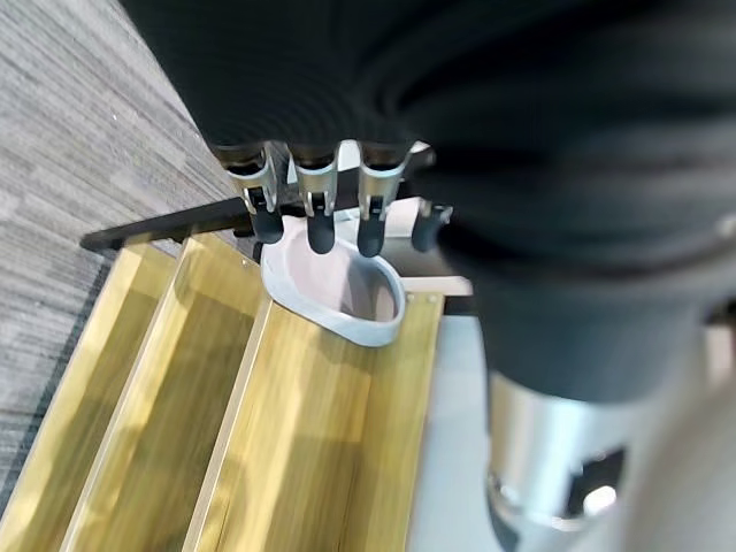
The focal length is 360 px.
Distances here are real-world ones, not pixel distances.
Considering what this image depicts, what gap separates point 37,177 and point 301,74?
70.1 centimetres

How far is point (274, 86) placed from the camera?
68mm

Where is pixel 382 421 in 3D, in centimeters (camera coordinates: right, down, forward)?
(0.6, 16.1, 47.1)

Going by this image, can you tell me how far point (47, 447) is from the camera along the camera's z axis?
1.564 feet

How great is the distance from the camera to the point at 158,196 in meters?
0.681

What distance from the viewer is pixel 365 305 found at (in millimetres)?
418

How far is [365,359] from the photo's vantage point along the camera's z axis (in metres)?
0.485

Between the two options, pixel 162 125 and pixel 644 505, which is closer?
pixel 644 505

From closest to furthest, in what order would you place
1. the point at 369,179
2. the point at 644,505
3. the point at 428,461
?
the point at 369,179, the point at 644,505, the point at 428,461

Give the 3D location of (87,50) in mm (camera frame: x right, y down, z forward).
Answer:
(-483, -417, 580)

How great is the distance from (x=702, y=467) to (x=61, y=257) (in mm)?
848

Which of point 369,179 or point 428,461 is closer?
point 369,179

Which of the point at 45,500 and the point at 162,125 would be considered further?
the point at 162,125

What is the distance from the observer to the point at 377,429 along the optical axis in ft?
1.543

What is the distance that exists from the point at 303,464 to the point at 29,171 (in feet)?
1.939

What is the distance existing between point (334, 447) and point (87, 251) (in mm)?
525

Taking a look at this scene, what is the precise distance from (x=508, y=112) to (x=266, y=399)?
0.342m

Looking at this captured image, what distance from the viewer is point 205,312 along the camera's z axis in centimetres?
46.6

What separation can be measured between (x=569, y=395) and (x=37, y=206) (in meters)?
0.739

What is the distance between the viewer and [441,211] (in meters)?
0.128

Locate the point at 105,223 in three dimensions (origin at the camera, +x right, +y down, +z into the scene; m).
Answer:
(-0.468, -0.131, 0.609)

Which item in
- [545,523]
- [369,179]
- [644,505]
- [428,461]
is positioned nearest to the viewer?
[545,523]

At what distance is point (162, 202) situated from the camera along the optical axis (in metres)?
0.688
